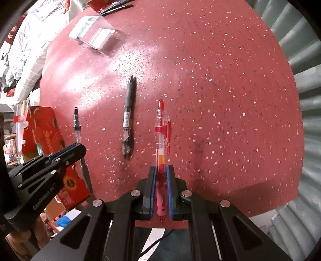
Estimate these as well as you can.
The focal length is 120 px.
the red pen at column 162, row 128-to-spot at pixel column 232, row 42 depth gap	0.04 metres
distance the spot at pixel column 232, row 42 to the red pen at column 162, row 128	0.23 metres
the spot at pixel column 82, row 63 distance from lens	0.24 metres
